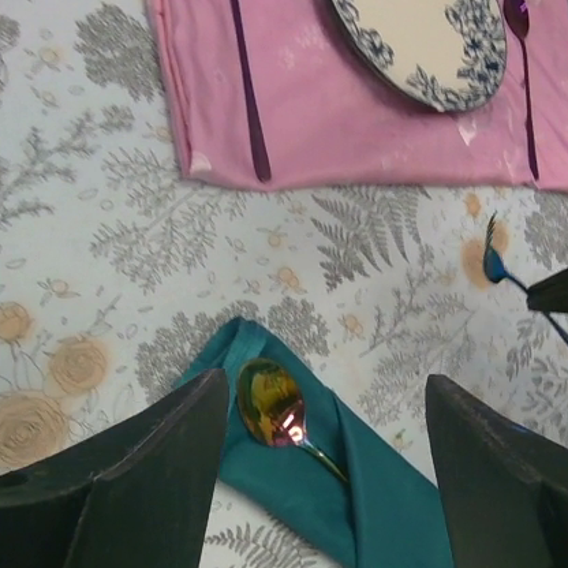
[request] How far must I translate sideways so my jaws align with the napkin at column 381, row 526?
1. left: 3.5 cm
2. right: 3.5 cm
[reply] 2
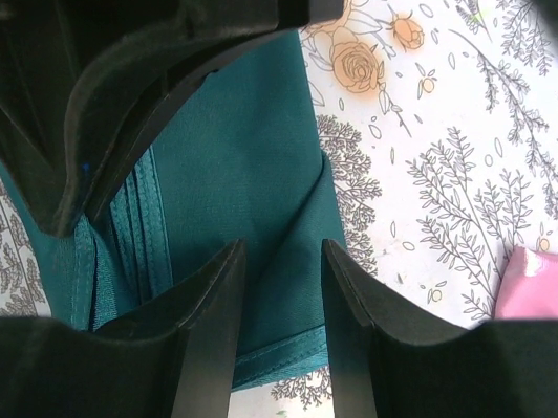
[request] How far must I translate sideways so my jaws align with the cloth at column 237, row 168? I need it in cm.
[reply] left: 1.9 cm
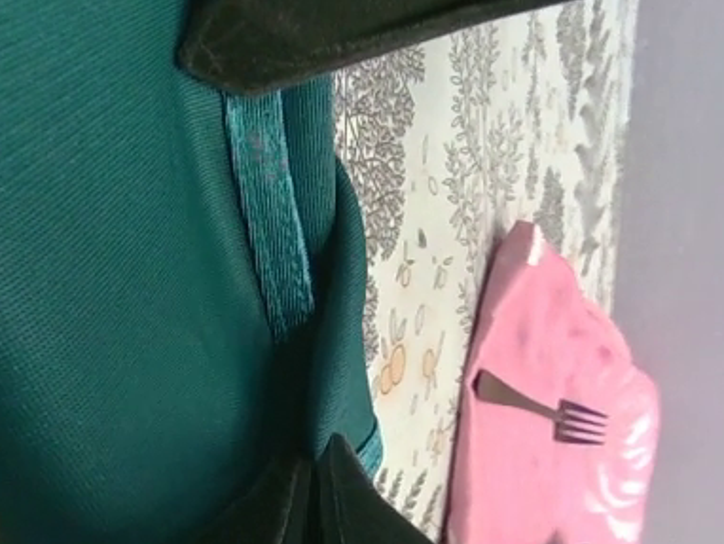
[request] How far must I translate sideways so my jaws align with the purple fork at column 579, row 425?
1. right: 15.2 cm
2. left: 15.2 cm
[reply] 1
